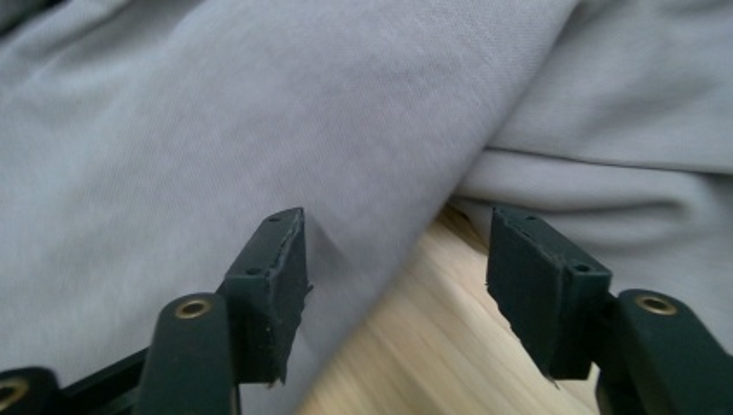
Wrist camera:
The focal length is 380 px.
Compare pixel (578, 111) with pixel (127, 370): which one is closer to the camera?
pixel (127, 370)

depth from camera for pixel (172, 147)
around 5.7 in

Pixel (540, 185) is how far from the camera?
around 5.5 in

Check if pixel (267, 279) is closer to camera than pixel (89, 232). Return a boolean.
true

